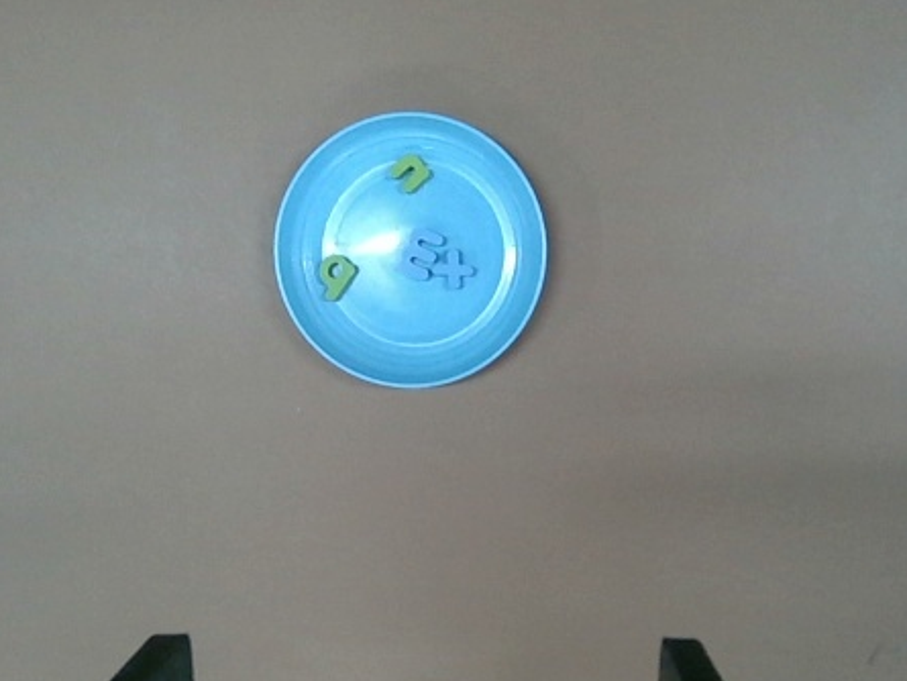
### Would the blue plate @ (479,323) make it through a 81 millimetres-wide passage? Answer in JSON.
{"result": false}

